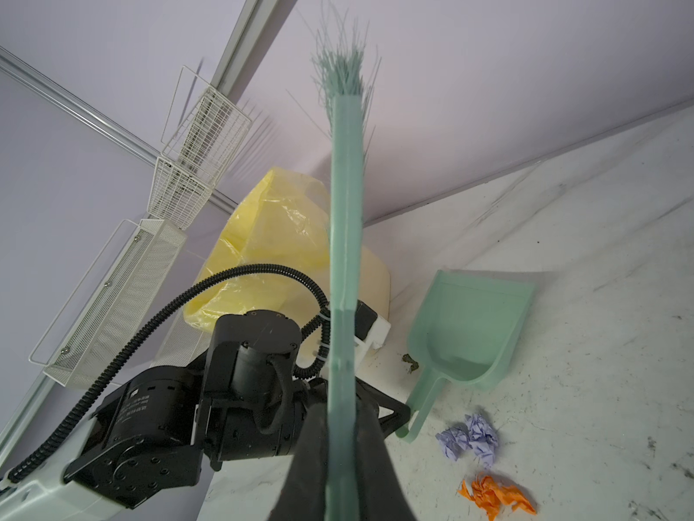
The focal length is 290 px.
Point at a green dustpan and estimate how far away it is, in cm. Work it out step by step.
Location: (466, 330)
Opposite edges: (408, 341), (504, 374)
Size in pixels = √((504 - 408)² + (374 - 341)²) = 102 px
Actual size ≈ 12.5 cm
Distance = focal length × actual size / size in pixels = 290 × 12.5 / 102 = 35.5 cm
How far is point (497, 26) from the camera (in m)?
0.33
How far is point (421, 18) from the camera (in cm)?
34.4
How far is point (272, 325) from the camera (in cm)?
24.2
